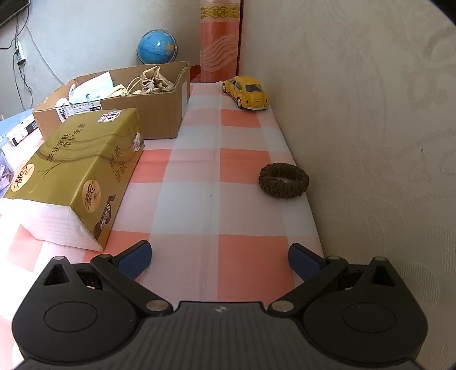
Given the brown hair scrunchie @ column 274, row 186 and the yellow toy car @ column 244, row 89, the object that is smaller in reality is the brown hair scrunchie.
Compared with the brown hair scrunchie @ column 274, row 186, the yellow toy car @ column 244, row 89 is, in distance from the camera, farther.
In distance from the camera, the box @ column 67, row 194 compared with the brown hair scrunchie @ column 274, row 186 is closer.
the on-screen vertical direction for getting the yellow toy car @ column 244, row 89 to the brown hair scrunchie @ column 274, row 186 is down
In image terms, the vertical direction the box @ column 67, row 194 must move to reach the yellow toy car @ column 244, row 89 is up.
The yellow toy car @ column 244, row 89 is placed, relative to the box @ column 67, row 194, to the right in this shot.
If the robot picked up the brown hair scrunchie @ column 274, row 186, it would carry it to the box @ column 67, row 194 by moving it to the left in the frame.
